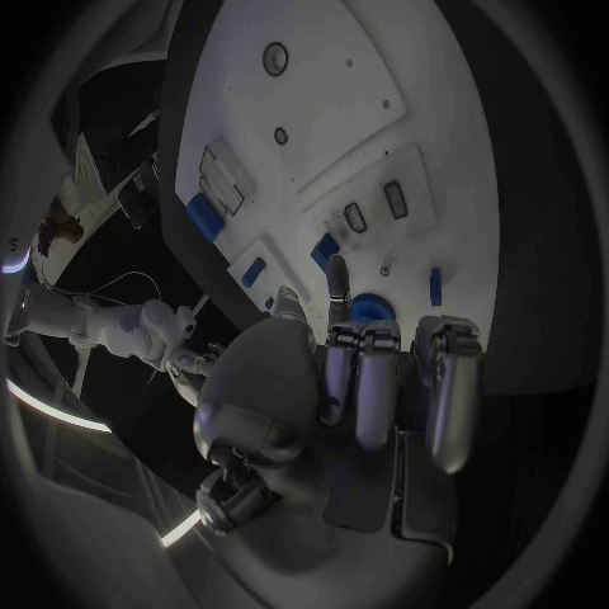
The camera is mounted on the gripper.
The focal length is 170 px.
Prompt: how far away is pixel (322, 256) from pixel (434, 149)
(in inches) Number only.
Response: 4.4

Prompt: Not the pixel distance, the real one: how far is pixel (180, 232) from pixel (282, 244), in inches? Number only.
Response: 13.6

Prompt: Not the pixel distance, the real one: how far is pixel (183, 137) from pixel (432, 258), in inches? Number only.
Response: 12.8

